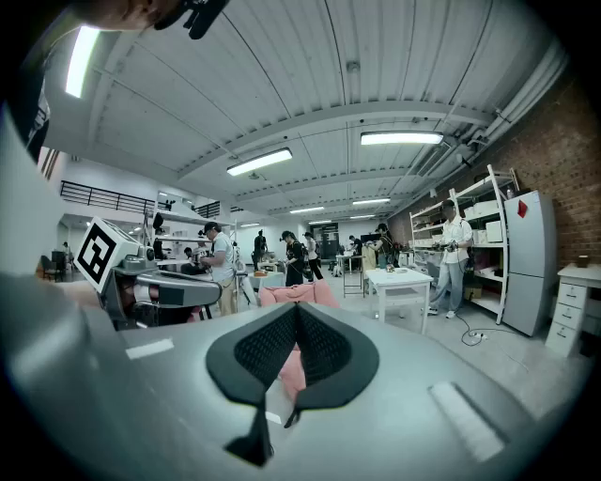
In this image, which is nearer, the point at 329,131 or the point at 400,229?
the point at 329,131

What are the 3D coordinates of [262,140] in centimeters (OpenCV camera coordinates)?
(-53.9, -135.5, 175.3)

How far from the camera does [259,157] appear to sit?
193.8 cm

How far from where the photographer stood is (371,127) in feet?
5.649

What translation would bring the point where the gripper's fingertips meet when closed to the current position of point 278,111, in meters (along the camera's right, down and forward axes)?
(-0.278, -1.671, 1.370)

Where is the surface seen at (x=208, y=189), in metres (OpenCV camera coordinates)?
(-2.423, -1.230, 3.270)

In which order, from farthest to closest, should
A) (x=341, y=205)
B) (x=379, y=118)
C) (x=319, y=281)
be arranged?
(x=341, y=205)
(x=379, y=118)
(x=319, y=281)

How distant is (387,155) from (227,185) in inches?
152.93

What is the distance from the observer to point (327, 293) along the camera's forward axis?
121.4 cm

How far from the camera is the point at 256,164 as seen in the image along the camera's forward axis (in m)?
2.094

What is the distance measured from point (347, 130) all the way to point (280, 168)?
5.288 ft

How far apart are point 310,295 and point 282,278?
186.9cm

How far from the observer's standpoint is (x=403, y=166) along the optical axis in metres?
2.752

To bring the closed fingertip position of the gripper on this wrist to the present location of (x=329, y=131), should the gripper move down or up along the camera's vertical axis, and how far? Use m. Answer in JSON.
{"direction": "up", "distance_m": 1.667}

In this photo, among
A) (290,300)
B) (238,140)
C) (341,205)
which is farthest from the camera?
(341,205)

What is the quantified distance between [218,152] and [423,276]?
11.012 ft

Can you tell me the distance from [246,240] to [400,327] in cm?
509.8

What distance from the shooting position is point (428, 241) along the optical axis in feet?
9.102

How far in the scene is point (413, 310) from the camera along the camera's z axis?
1825 millimetres

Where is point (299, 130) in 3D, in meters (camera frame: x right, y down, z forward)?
(-0.017, -1.391, 1.610)

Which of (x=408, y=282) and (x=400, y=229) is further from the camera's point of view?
(x=400, y=229)

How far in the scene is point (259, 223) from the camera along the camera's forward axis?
507.9 cm

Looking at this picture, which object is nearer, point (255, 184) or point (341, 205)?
point (255, 184)

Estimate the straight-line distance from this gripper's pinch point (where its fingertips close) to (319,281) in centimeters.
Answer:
130.3

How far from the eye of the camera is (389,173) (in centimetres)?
287.2

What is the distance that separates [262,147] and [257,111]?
691mm

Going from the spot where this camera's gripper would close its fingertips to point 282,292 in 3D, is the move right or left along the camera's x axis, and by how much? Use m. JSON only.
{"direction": "left", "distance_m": 0.151}
